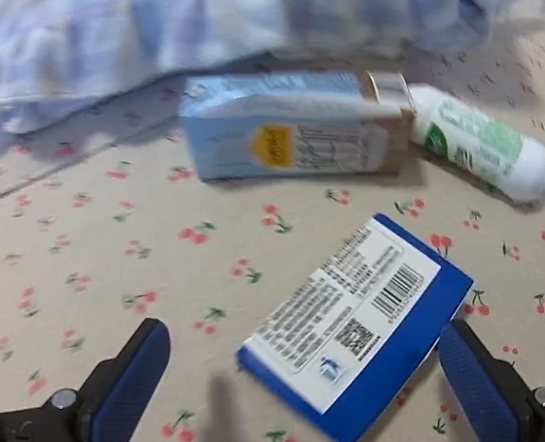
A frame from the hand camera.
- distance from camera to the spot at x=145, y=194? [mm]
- ~204 mm.
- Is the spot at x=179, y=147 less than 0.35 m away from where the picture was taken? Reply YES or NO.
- YES.
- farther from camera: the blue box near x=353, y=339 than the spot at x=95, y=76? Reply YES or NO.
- NO.
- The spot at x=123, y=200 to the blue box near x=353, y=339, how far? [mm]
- ~153 mm.
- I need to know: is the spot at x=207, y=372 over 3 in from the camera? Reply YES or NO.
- YES.
